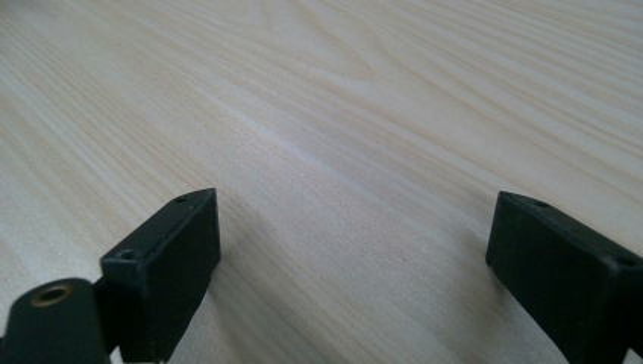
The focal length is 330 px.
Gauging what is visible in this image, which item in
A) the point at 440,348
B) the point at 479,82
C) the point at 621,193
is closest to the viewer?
the point at 440,348

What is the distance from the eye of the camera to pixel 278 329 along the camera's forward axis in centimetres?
9.2

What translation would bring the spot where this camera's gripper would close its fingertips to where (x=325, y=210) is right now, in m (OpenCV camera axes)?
(-0.007, 0.003, -0.003)

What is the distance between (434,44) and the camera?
0.149 metres

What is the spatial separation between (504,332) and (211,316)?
0.083 meters

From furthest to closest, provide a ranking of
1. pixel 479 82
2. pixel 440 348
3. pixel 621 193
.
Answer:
pixel 479 82 > pixel 621 193 > pixel 440 348

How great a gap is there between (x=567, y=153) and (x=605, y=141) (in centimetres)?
1.7

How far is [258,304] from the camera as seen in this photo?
0.095 meters

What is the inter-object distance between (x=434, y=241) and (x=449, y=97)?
63 millimetres

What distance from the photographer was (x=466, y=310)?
0.095m

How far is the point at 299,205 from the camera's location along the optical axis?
110mm

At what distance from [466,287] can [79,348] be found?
93 millimetres

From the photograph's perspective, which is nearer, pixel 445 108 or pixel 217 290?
pixel 217 290

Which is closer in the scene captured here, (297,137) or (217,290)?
(217,290)

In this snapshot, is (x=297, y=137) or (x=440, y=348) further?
(x=297, y=137)

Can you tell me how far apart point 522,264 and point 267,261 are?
0.223 feet

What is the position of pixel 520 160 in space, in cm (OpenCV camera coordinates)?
(7.3, -0.8, 11.9)

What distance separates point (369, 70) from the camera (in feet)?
0.461

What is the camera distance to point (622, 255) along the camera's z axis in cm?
5.8

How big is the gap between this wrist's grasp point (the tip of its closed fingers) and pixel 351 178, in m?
0.009

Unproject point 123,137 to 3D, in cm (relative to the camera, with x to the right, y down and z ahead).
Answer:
(-7.4, -1.7, 12.3)

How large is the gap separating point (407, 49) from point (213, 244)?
11.9cm

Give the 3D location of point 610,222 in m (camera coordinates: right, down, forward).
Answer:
(0.095, 0.013, 0.108)

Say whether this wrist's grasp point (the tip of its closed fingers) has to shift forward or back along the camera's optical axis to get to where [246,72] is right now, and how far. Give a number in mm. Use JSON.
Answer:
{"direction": "forward", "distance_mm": 27}

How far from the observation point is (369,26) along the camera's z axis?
155mm

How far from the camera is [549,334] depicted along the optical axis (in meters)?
0.068

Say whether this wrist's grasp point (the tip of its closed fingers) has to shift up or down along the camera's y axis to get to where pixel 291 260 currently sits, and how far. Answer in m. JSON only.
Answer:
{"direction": "down", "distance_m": 0.018}
